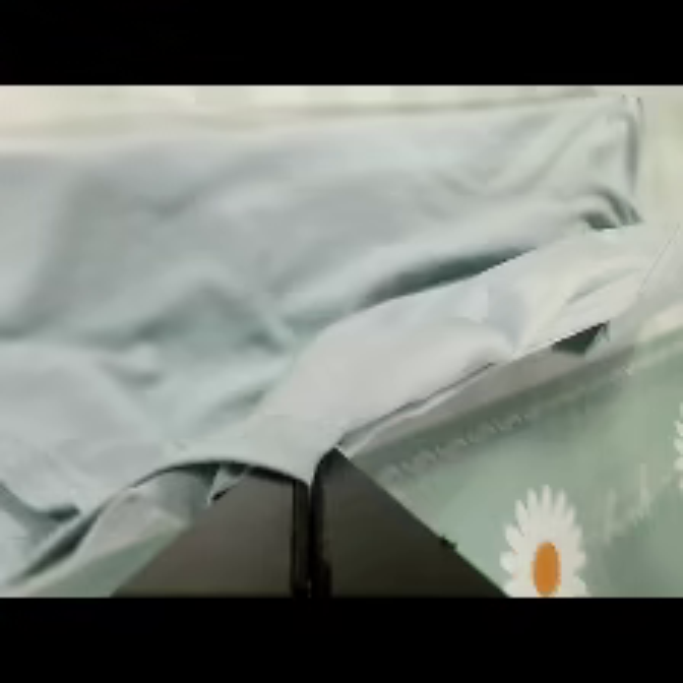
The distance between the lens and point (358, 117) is 0.443 m.
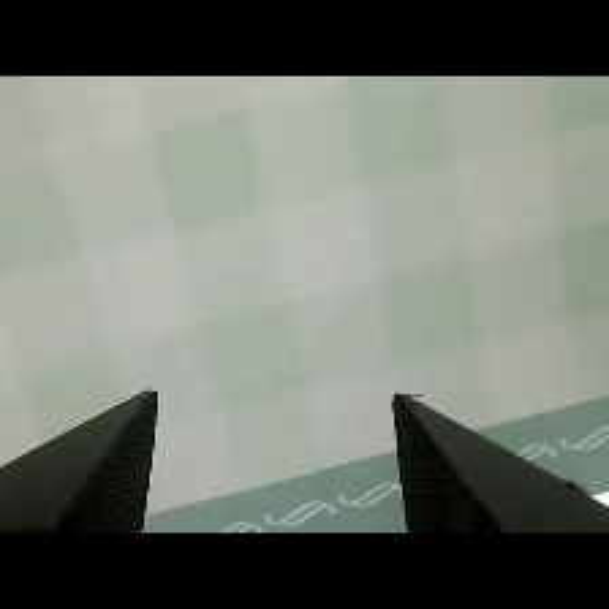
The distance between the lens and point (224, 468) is 0.287 m.
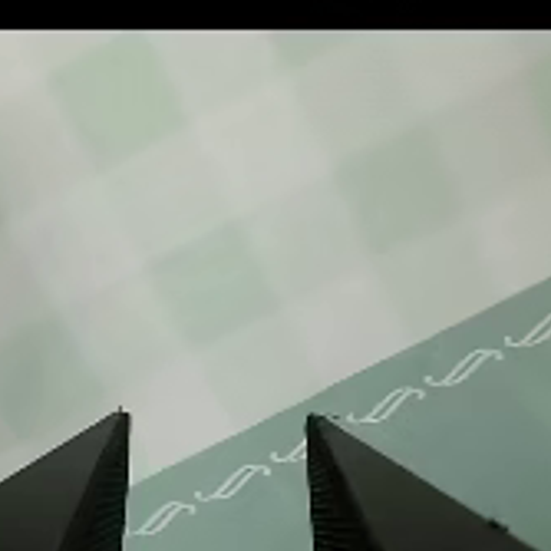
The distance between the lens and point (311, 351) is 0.311 m.
